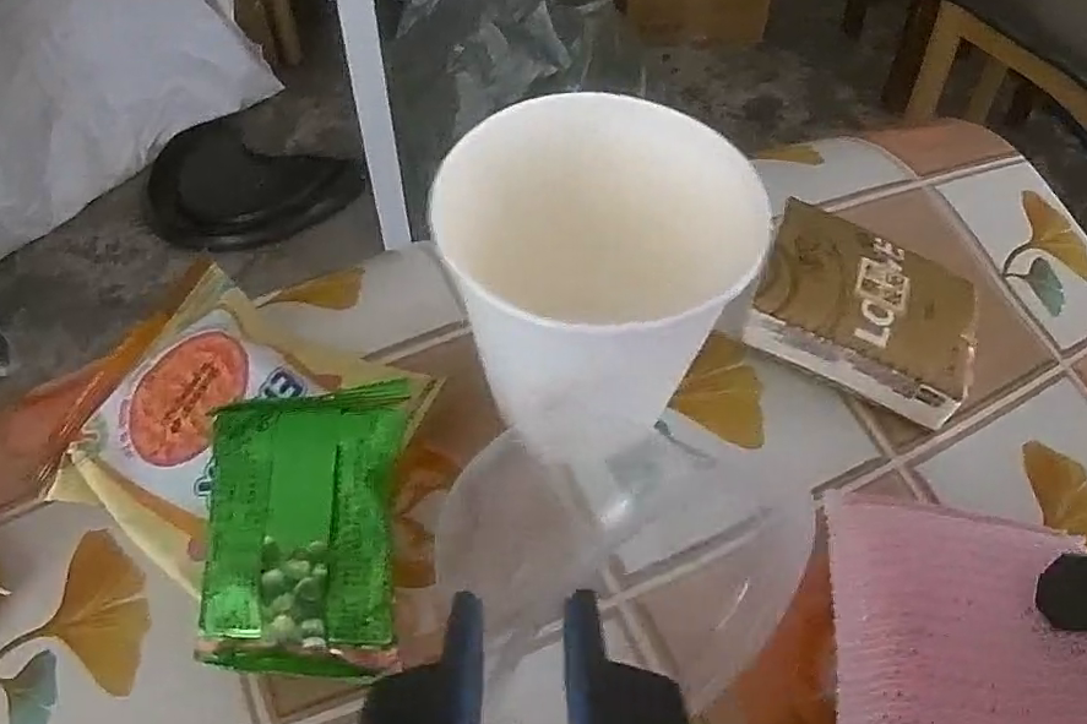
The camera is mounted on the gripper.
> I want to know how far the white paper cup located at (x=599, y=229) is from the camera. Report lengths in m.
0.169 m
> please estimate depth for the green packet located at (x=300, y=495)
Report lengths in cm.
17.3 cm
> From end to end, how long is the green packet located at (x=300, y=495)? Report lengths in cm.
6.7 cm
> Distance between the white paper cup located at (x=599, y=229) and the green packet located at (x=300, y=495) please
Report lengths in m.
0.093 m
